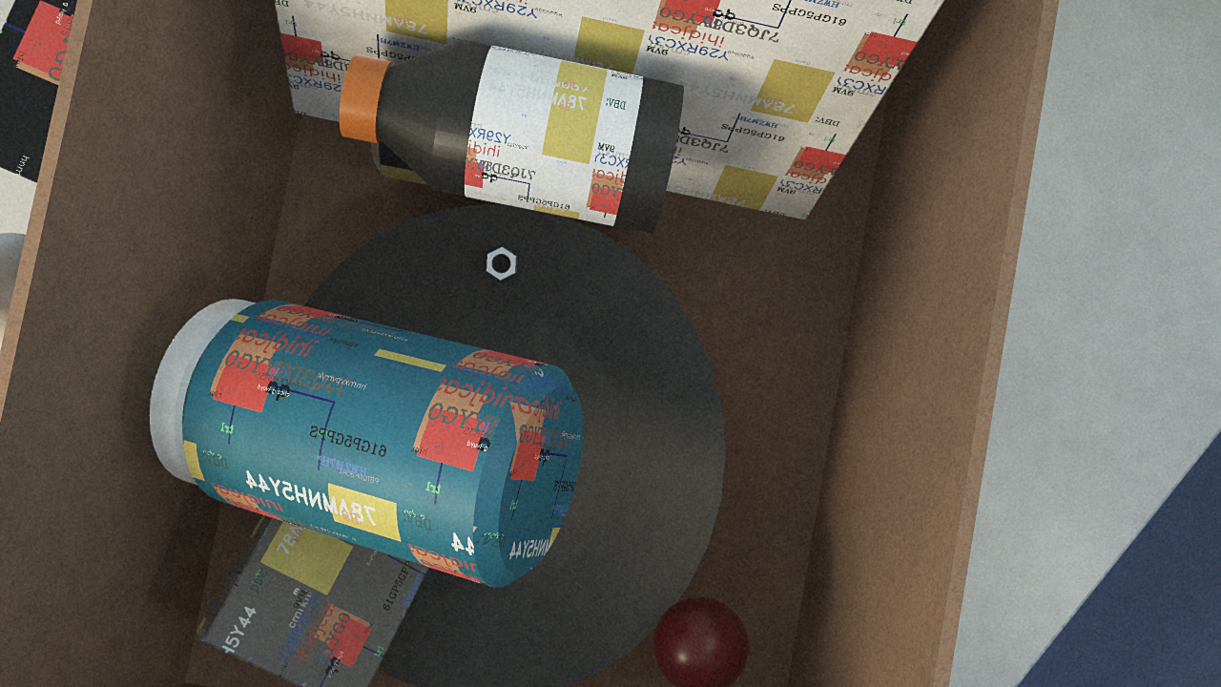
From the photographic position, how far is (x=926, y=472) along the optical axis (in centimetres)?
37.7

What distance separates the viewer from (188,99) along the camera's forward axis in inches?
16.80

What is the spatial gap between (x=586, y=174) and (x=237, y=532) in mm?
284

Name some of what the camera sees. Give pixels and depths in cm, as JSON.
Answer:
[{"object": "jar", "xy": [372, 434], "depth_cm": 36.5}, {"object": "box", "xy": [311, 606], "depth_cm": 44.9}]

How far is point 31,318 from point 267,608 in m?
0.16

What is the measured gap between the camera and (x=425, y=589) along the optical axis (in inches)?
20.03

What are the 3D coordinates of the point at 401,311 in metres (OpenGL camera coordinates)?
(-0.098, 0.015, -0.519)

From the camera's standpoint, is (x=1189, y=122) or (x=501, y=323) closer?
(x=501, y=323)

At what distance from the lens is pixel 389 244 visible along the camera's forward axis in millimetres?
514

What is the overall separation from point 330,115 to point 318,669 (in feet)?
0.75

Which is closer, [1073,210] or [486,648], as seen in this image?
[486,648]

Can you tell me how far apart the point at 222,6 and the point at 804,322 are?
30.3cm

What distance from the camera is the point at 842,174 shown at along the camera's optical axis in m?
0.56

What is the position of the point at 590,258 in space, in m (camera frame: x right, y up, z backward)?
(-0.009, 0.038, -0.493)

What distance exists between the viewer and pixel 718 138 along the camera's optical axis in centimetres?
44.4

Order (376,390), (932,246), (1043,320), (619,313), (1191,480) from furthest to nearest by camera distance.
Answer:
(1191,480) > (1043,320) > (619,313) > (932,246) > (376,390)

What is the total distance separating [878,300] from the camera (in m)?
0.50

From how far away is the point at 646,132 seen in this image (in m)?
0.39
